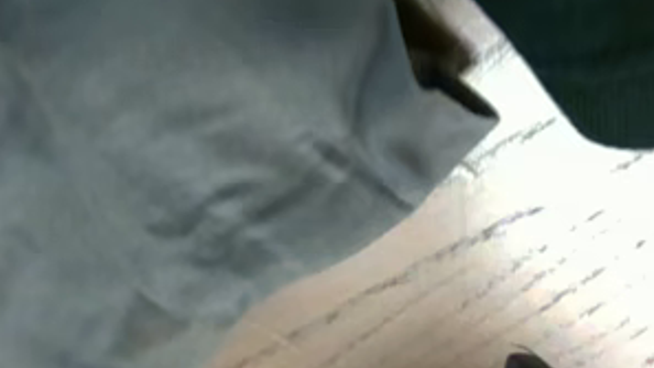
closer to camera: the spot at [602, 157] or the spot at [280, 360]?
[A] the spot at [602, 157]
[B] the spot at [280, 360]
[A] the spot at [602, 157]

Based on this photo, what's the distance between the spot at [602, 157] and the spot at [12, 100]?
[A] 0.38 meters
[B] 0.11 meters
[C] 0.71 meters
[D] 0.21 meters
[B] 0.11 meters

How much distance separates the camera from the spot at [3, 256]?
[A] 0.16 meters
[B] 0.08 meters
[A] 0.16 meters

